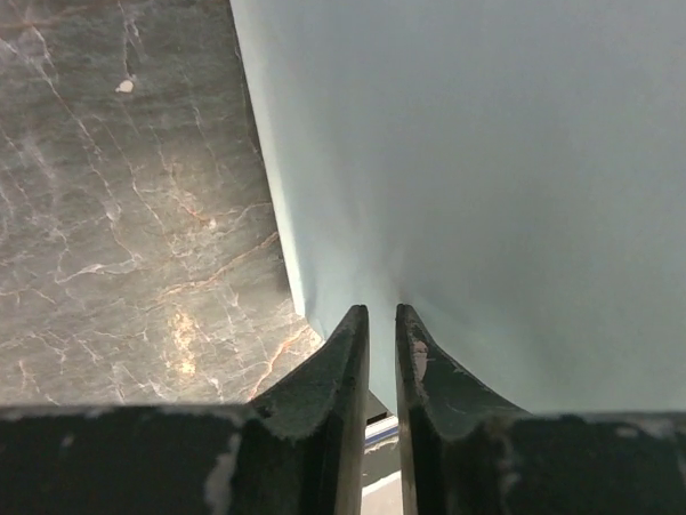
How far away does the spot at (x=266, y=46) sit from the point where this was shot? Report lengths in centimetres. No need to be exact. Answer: I'd say 16cm.
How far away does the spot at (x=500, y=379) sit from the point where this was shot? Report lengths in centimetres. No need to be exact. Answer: I'd say 12cm.
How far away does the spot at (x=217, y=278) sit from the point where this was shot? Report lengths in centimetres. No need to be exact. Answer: I'd say 21cm.
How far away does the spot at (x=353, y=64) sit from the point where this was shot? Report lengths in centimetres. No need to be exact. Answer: I'd say 12cm.
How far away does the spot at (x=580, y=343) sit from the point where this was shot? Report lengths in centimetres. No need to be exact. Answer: I'd say 10cm.
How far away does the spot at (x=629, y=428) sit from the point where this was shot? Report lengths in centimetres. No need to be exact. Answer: I'd say 3cm.
